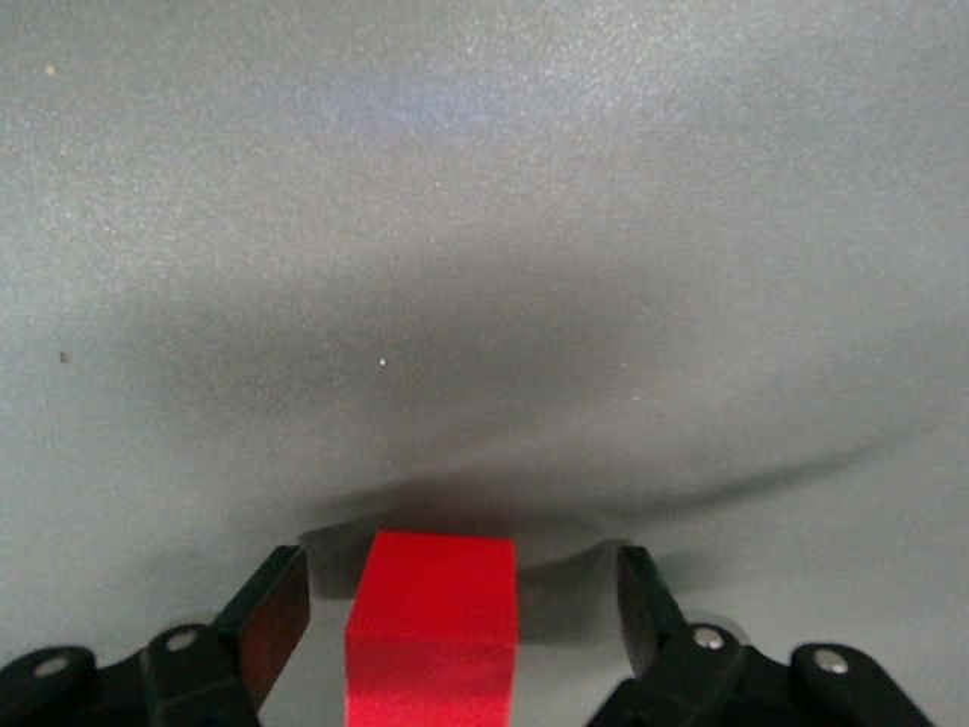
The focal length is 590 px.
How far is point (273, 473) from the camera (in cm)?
14.0
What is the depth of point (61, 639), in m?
0.154
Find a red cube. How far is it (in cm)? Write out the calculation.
Pixel: (435, 629)
Edge pixels: (345, 629), (518, 629)
Span in the image = 518 - 345 = 173 px
Actual span ≈ 3.4 cm
Depth = focal length · actual span / span in the image = 590 · 3.4 / 173 = 11.6 cm
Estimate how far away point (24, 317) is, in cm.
12.9
